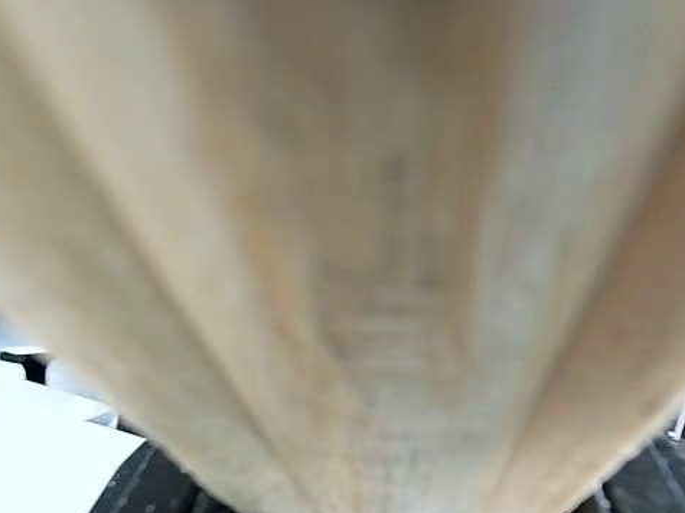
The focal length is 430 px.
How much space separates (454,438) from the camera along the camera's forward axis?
48 millimetres

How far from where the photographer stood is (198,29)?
0.145ft

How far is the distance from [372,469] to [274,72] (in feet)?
0.148

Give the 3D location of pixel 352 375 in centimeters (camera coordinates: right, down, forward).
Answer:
(0.1, 1.3, 4.7)

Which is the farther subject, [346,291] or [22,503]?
[22,503]

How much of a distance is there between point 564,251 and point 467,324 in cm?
1.2

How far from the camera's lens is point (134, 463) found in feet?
0.205

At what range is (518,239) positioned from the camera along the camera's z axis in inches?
1.66

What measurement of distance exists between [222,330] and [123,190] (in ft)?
0.057

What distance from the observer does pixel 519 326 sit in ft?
0.142

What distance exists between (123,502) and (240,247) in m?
0.037

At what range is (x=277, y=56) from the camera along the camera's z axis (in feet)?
0.142

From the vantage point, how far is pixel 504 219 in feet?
0.139

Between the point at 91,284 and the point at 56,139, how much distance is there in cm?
1.5

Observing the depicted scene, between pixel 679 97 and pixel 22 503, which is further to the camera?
pixel 22 503

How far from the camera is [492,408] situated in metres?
0.047

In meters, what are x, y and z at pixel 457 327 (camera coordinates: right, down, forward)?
(0.012, 0.007, 0.044)

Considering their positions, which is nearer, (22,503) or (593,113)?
(593,113)

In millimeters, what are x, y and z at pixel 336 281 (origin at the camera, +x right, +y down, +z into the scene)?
(-1, 3, 45)

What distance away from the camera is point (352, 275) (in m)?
0.045

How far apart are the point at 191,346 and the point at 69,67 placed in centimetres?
2.9
